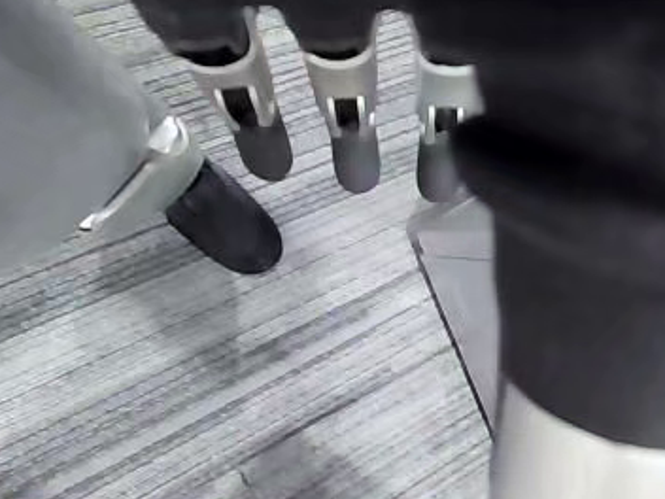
How far back from point (567, 303) is point (293, 286) along the optical axis? Round it. Spell it out.
twenty-one inches
How far back from point (548, 431) is point (414, 377) along the optical axis? Round it. Spell it out.
twenty-two inches
How far back from point (535, 233) is point (429, 414) along the optical axis? Round it. Spell it out.
twenty-three inches
